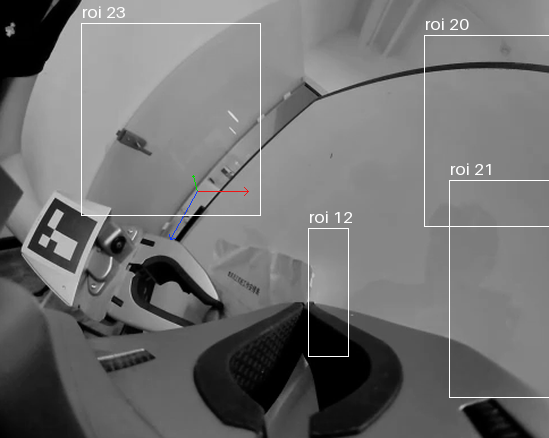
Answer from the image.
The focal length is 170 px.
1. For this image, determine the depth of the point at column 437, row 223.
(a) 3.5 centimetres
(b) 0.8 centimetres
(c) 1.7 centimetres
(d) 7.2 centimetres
(d) 7.2 centimetres
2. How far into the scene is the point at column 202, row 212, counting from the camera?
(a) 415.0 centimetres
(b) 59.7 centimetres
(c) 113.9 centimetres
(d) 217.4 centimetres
(b) 59.7 centimetres
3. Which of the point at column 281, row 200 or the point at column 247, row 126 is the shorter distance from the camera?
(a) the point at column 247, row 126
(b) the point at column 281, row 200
(b) the point at column 281, row 200
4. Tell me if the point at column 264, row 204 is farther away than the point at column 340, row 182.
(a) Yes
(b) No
(a) Yes
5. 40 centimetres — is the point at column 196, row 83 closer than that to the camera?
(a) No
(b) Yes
(a) No
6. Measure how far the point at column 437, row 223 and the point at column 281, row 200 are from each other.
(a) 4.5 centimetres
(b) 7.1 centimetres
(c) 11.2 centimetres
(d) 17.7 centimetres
(d) 17.7 centimetres
